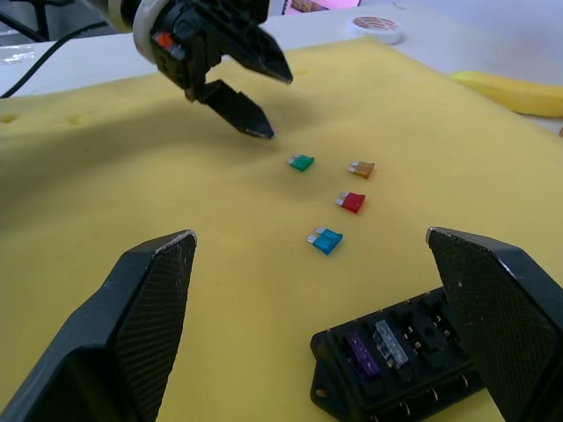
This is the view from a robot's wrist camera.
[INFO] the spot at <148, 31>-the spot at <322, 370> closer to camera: The spot at <322, 370>.
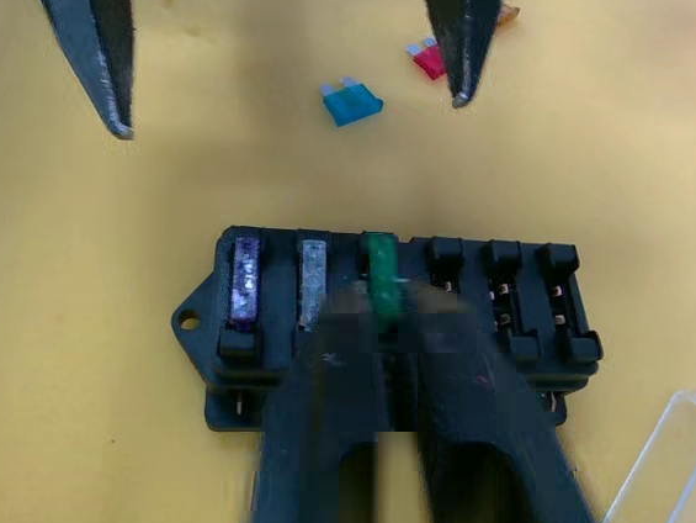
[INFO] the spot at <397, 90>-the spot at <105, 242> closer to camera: The spot at <105, 242>.
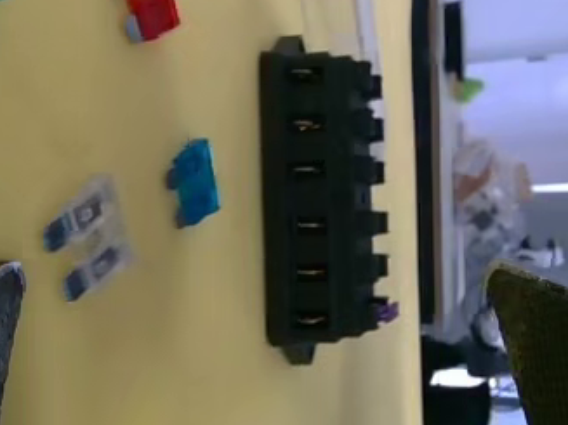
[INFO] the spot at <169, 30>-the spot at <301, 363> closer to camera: The spot at <169, 30>.
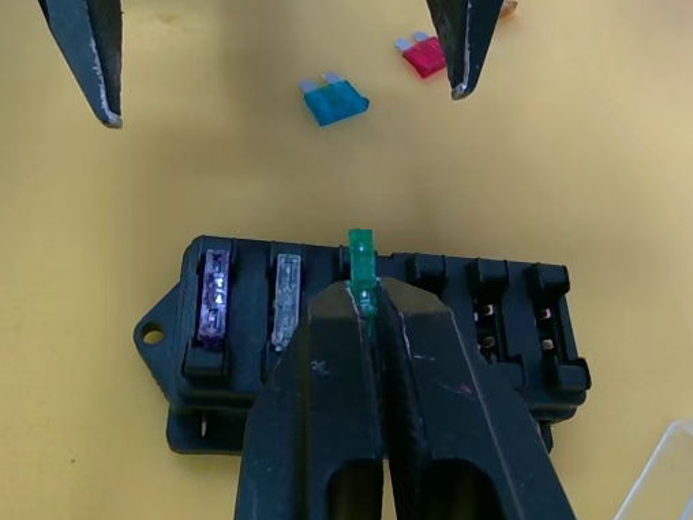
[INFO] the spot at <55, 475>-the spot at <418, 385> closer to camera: The spot at <418, 385>.
